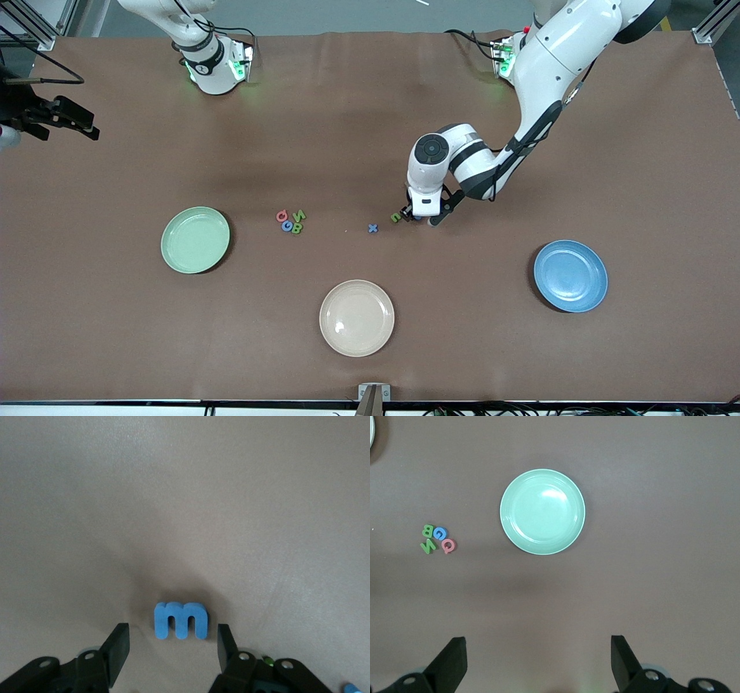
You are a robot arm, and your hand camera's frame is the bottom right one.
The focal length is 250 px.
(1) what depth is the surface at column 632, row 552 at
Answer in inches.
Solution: 23.9 inches
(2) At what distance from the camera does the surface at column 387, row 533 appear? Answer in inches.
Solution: 24.1 inches
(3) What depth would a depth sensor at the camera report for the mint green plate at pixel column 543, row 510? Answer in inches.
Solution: 23.2 inches
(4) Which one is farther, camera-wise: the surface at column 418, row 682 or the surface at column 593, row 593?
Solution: the surface at column 593, row 593
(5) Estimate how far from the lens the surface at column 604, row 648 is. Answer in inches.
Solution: 26.0 inches
